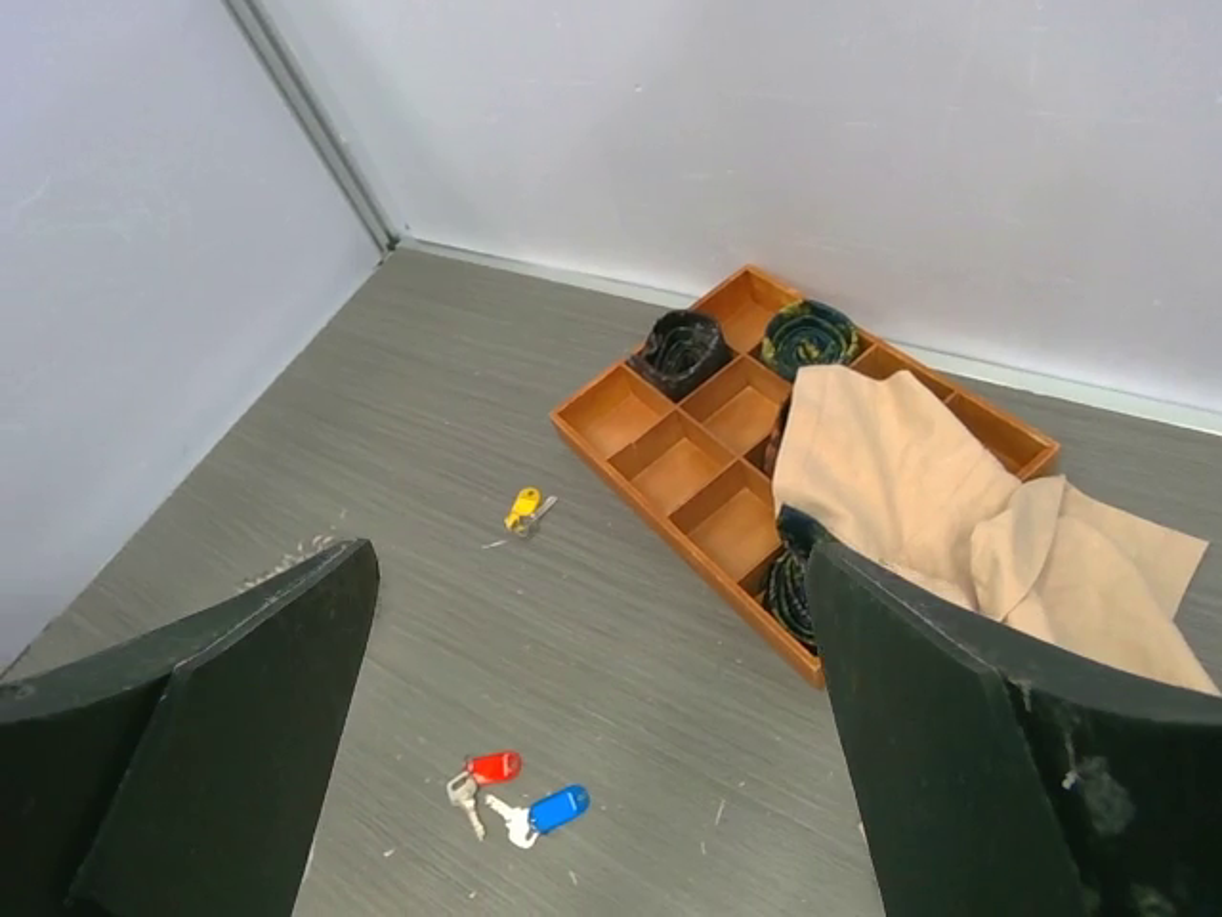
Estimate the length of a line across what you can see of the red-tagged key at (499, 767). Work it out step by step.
True span ≈ 4.2 cm
Edge pixels: (469, 773), (520, 763)
Span in the image = sqrt((520 - 469)^2 + (773 - 763)^2) = 52 px
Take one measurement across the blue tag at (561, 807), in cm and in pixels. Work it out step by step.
True span ≈ 4.6 cm
Edge pixels: (530, 823), (586, 795)
Span in the image = sqrt((586 - 530)^2 + (823 - 795)^2) = 63 px
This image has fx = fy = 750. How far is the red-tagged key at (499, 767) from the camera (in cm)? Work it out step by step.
Distance = focal length * true span / span in the image = 750 * 4.2 / 52 = 60.6 cm
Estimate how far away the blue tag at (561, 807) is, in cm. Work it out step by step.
Distance = focal length * true span / span in the image = 750 * 4.6 / 63 = 54.8 cm
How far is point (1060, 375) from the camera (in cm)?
65.5
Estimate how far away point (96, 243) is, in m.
0.789
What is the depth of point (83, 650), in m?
0.778
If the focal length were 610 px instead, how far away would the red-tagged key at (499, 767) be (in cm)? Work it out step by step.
Distance = focal length * true span / span in the image = 610 * 4.2 / 52 = 49.3 cm
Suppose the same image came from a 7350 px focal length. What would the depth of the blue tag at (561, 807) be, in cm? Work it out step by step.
Distance = focal length * true span / span in the image = 7350 * 4.6 / 63 = 536.7 cm
